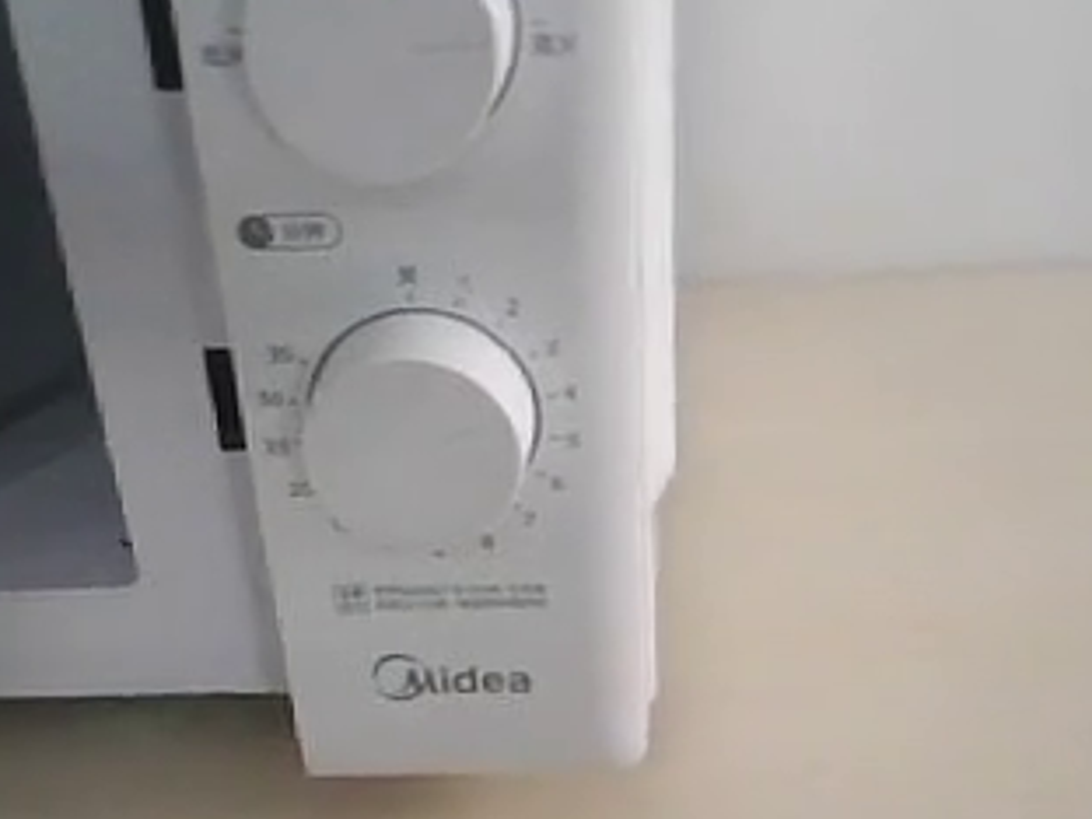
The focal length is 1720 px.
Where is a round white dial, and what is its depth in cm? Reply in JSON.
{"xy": [379, 19], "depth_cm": 28.4}
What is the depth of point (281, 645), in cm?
40.7
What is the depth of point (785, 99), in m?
0.633
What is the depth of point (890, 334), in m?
0.635
